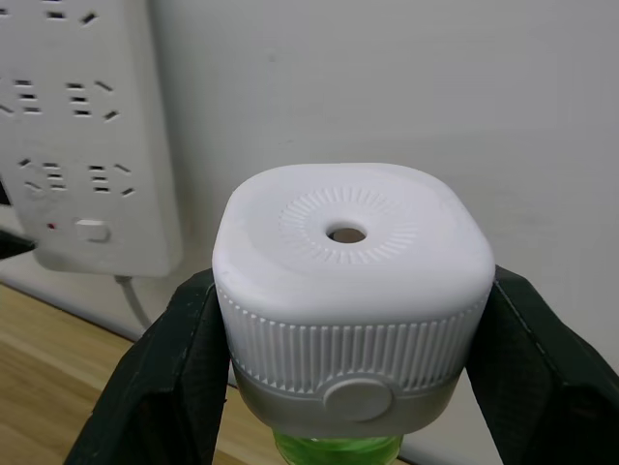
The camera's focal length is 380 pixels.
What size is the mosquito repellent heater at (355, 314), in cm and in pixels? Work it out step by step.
Physical size: about 6.6 cm
Edges: (347, 163), (363, 437)
Size in pixels = sqrt((363 - 347)^2 + (437 - 163)^2) = 274 px
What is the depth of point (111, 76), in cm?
16.2
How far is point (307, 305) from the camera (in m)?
0.062
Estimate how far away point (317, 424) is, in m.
0.074
